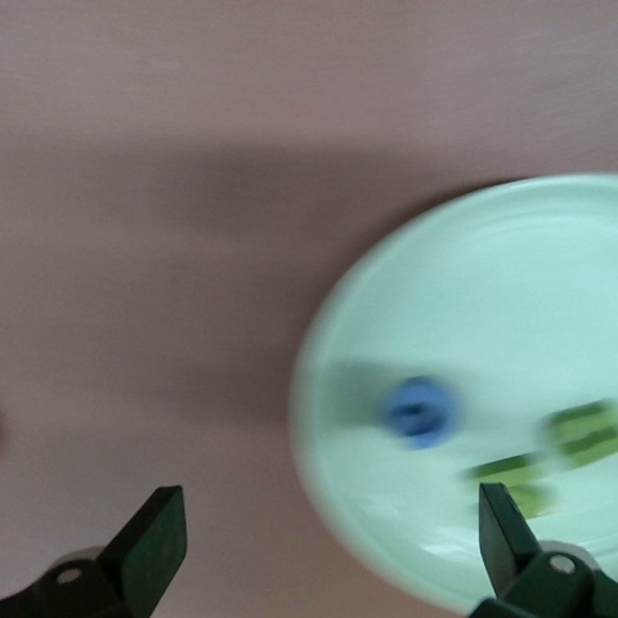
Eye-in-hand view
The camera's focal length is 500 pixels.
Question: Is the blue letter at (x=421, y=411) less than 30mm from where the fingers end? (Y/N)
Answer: N

